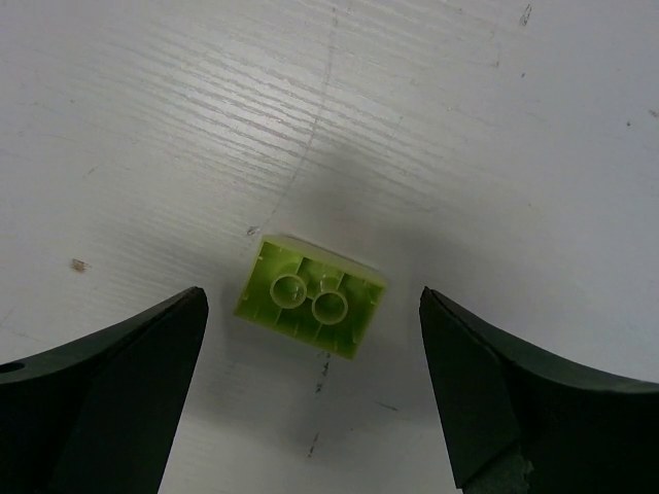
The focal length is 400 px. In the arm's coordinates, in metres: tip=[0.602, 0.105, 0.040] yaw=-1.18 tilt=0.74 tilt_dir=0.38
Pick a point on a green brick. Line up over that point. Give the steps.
Green brick: at (305, 292)
Spot straight below the gripper: (312, 297)
Error right in the picture ~ -0.003 m
Error up in the picture ~ 0.003 m
Picture right, in the arm's axes = (cos(yaw), sin(yaw)) = (cos(-1.18), sin(-1.18)) = (0.381, -0.925)
Picture up, in the arm's axes = (-sin(yaw), cos(yaw)) = (0.925, 0.381)
Move = error right * picture right + error up * picture up = -0.003 * (0.381, -0.925) + 0.003 * (0.925, 0.381) = (0.002, 0.004) m
New position = tip + move = (0.602, 0.105) + (0.002, 0.004) = (0.604, 0.109) m
Distance to move = sqrt(0.002**2 + 0.004**2) = 0.004 m
Already lined up (within 0.02 m)? 0.004 < 0.02, so yes
